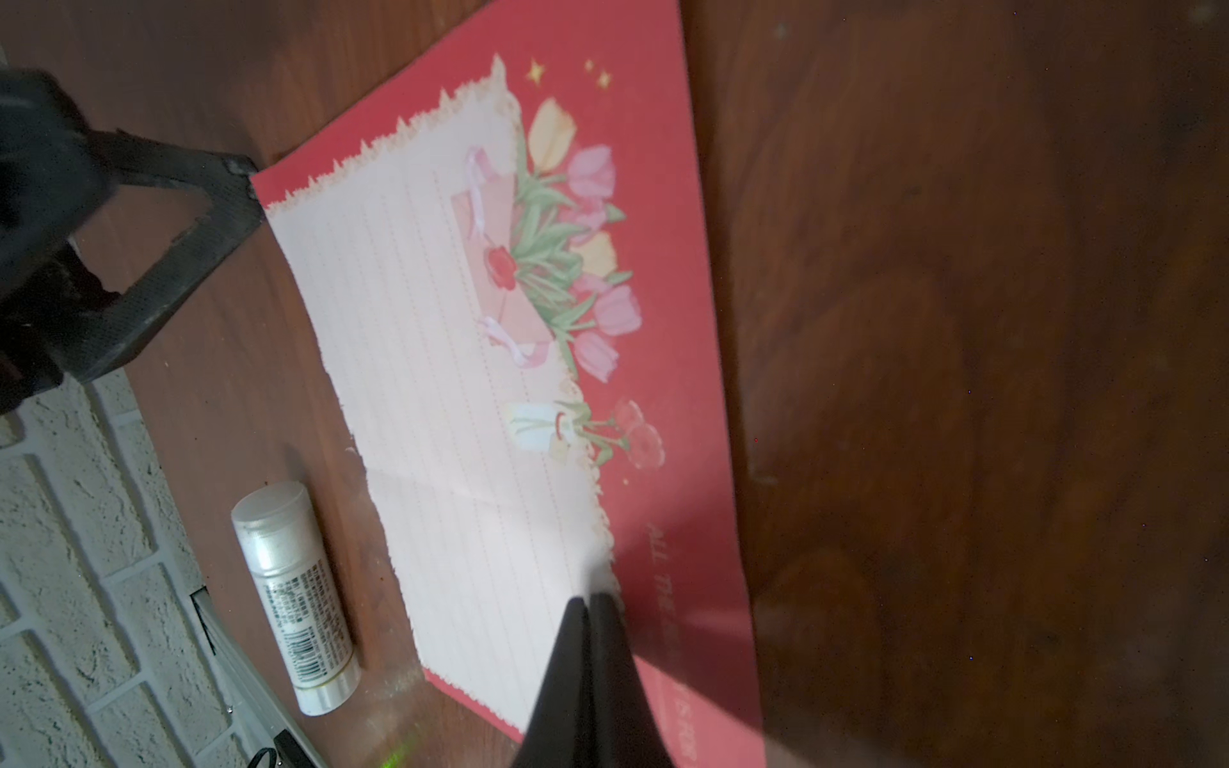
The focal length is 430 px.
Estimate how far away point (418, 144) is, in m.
0.09
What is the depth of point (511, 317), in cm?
8.9
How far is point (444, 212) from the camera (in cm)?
9.1
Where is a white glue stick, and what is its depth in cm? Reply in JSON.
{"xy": [275, 518], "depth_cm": 17.0}
